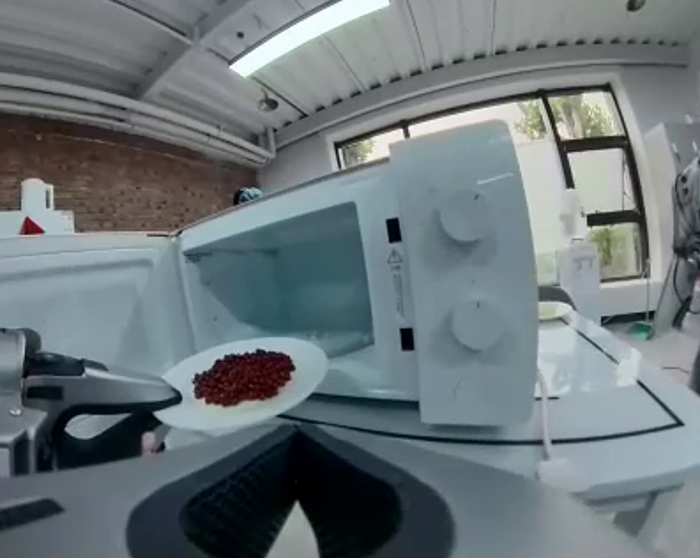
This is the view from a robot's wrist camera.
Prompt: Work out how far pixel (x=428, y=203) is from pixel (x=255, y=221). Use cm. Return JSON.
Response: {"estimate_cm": 15.7}

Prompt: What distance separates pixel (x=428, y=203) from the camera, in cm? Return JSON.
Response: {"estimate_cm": 16.3}

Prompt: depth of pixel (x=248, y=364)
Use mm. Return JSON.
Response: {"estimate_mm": 170}

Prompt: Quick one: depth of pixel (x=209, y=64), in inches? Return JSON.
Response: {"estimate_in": 58.9}

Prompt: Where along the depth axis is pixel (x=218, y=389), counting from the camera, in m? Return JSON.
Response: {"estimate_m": 0.142}

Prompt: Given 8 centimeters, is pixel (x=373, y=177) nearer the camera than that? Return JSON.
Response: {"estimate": false}

